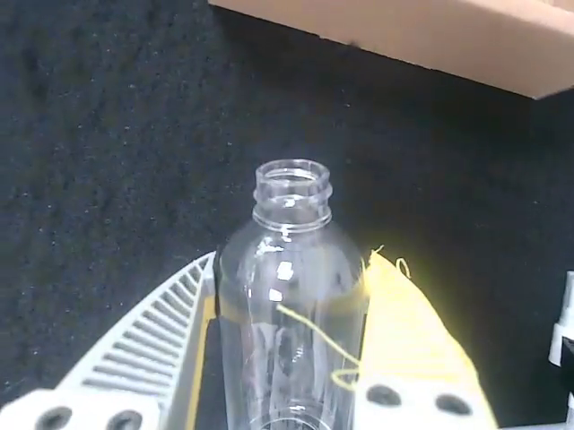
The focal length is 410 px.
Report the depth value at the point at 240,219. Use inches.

Roughly 7.1 in

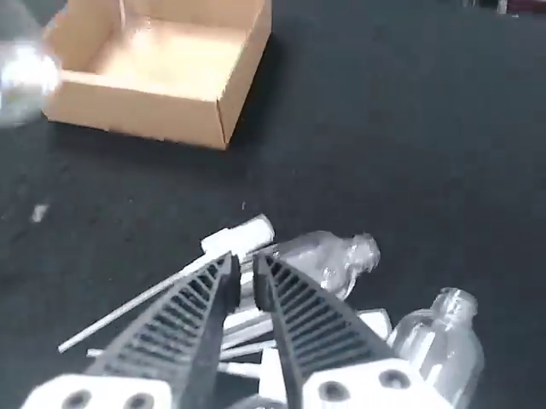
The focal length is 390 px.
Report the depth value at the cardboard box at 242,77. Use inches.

Roughly 11.3 in

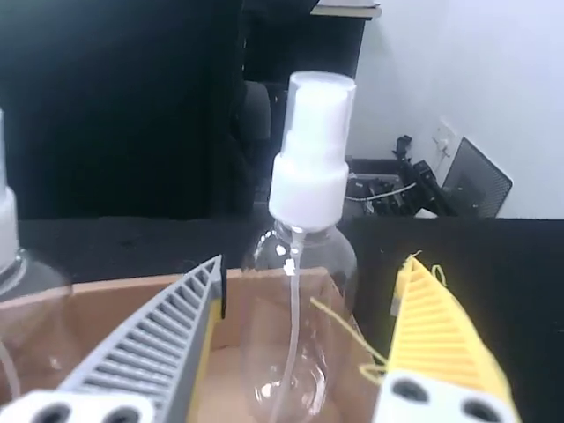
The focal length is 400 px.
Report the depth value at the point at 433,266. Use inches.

Roughly 11.7 in

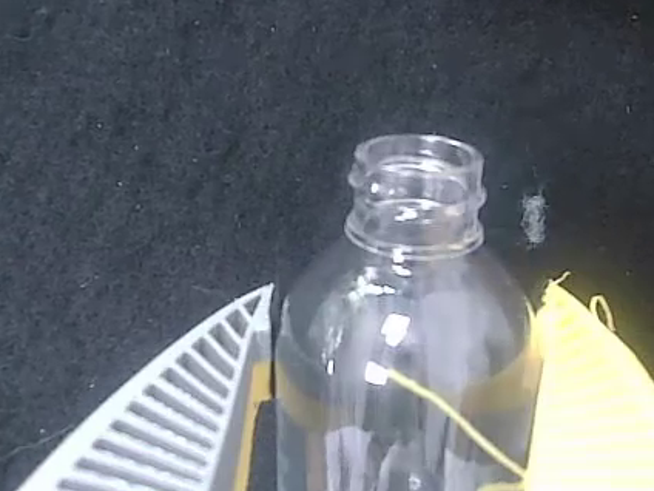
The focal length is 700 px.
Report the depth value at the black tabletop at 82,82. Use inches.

Roughly 7.5 in

